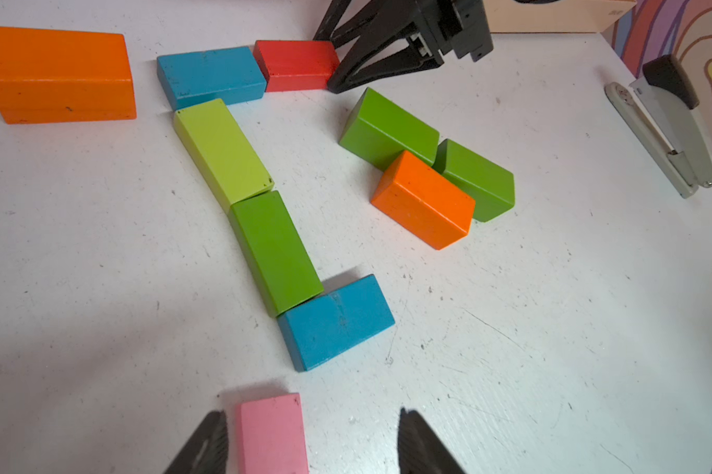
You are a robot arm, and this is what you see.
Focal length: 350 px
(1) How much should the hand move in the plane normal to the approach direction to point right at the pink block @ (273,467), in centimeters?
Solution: Left 1.6 centimeters, down 6.4 centimeters
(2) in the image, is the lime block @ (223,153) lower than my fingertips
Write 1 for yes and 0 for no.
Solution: 0
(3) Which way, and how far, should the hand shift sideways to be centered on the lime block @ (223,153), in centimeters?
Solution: Left 4.8 centimeters
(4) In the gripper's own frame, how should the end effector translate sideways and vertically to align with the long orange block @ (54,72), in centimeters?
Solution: Left 11.8 centimeters, up 7.7 centimeters
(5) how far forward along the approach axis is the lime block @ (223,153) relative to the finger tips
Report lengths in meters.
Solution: ~0.131 meters
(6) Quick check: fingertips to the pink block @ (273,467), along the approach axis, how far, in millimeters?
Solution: ~29 millimeters
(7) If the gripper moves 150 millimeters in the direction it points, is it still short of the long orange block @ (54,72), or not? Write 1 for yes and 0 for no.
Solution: 0
